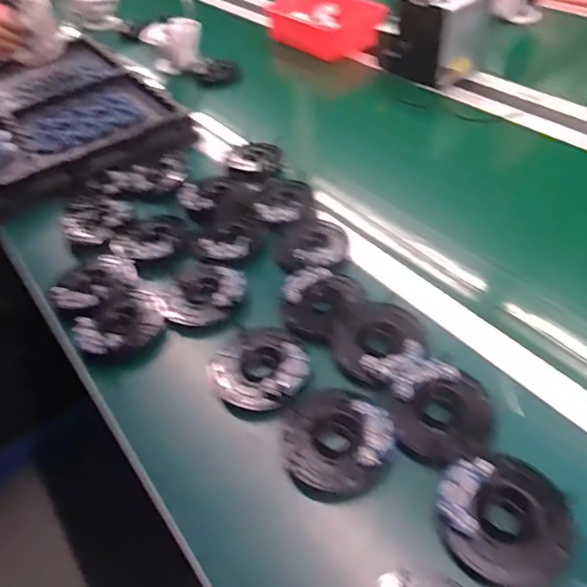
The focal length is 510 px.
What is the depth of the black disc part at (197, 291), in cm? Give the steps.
Edge pixels: (148, 289), (246, 289)
True span ≈ 12.2 cm
Apparent span = 246 - 148 = 98 px
Distance from the camera = focal length · true span / apparent span = 510 · 12.2 / 98 = 63.5 cm
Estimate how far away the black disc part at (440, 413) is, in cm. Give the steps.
Edge pixels: (395, 438), (491, 404)
True span ≈ 9.7 cm
Apparent span = √((491 - 395)² + (438 - 404)²) = 102 px
Distance from the camera = focal length · true span / apparent span = 510 · 9.7 / 102 = 48.5 cm
